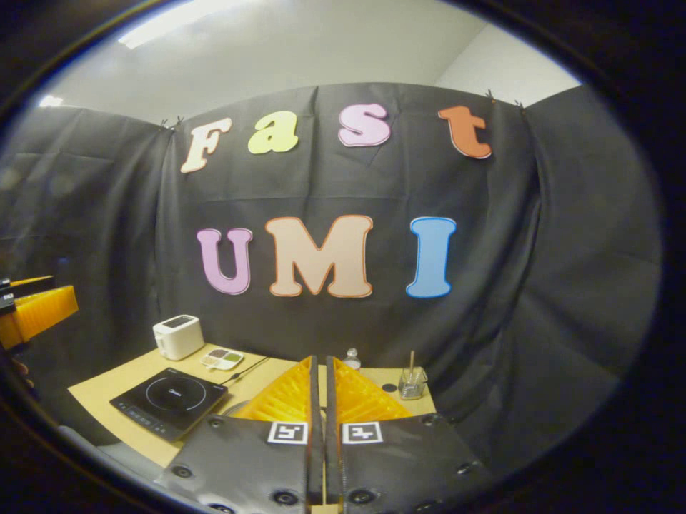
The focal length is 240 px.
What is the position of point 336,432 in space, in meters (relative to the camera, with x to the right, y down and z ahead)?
(0.000, 0.074, 0.061)

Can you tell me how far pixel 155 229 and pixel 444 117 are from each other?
1413 mm

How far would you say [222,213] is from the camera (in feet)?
2.630

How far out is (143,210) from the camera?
30.08 inches

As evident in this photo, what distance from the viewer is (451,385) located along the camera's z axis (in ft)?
2.545

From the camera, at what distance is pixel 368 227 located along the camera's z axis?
75.2 centimetres

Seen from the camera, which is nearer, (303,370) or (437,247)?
(303,370)

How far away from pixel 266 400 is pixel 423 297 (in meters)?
0.751

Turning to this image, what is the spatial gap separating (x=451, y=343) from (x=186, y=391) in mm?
954

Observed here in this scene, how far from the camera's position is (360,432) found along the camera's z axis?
0.059 metres

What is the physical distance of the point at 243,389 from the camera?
60.7cm

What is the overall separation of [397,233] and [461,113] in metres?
0.654

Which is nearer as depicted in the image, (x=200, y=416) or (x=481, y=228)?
(x=200, y=416)

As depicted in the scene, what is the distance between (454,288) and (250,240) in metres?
0.772

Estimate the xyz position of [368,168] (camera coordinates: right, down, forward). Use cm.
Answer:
(9.2, -34.2, 73.1)

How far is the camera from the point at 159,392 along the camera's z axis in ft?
1.336

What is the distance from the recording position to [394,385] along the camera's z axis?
68.6 centimetres

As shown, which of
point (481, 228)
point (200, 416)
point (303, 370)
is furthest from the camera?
point (481, 228)

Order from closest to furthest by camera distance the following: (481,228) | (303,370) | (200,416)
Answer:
(303,370) → (200,416) → (481,228)

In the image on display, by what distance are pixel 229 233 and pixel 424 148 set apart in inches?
32.01

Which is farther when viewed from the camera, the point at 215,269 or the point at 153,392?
the point at 215,269

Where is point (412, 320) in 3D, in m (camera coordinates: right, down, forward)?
(0.255, 0.258, 0.770)

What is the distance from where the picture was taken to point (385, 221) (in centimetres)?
74.4
